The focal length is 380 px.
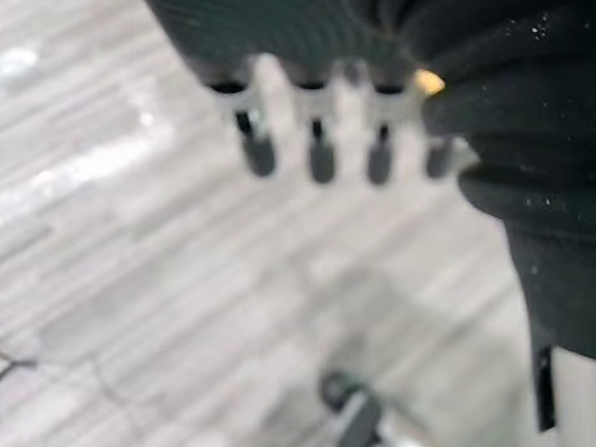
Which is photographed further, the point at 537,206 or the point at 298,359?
the point at 298,359

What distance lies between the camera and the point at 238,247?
629 millimetres

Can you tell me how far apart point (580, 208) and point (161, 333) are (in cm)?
59.9

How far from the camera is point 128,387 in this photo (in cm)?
55.2

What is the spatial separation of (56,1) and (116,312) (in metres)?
0.681

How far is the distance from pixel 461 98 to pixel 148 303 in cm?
60.4

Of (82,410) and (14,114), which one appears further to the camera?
(14,114)

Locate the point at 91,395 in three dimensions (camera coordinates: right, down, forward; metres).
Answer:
(-0.286, 0.240, 0.551)

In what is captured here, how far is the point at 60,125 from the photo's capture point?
0.741 meters

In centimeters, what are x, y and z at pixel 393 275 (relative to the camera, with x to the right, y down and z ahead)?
(15.4, 8.2, 60.0)

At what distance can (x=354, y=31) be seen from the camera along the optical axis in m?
0.093

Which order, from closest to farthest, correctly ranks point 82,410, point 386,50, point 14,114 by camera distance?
point 386,50
point 82,410
point 14,114

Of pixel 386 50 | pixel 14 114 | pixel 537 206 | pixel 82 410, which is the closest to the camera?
pixel 537 206

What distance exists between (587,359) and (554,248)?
0.024m

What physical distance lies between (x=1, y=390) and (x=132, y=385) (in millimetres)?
175

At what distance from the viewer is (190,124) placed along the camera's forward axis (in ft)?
2.391

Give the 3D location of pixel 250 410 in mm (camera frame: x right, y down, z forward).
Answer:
(-66, 263, 533)

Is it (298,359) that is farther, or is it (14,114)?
(14,114)

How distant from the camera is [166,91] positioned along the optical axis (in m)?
0.764

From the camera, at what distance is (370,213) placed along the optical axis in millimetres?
641

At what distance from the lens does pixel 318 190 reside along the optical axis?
2.169 feet

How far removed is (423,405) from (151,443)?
38.0cm

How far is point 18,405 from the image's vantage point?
0.549 meters
